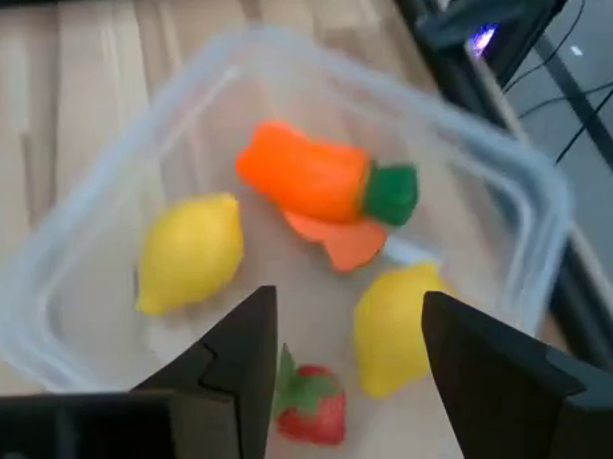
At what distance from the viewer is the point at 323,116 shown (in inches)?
10.49

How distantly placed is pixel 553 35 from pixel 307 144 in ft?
5.750

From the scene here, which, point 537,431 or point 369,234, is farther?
point 369,234

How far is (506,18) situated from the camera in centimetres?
27.7

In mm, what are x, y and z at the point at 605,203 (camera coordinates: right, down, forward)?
(901, -79, 1292)

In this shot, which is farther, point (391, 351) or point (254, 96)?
point (254, 96)

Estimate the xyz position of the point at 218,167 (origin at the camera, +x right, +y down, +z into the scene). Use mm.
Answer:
(-50, -35, 247)

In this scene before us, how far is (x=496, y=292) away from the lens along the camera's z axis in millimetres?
229

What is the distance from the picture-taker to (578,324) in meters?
0.214

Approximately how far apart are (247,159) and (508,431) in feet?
0.587

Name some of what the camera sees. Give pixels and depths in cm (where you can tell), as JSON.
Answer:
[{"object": "red berry", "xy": [313, 400], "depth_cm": 17.1}, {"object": "clear tupperware", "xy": [510, 191]}, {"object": "orange carrot", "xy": [313, 178], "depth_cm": 20.7}]

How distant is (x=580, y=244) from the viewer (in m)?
0.228

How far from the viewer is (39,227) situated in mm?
224

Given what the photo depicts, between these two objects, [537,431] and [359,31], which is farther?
[359,31]

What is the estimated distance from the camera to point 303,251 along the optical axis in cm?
22.9

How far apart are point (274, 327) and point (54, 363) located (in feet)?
0.521

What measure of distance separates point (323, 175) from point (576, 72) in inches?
65.92

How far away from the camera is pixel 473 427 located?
83mm
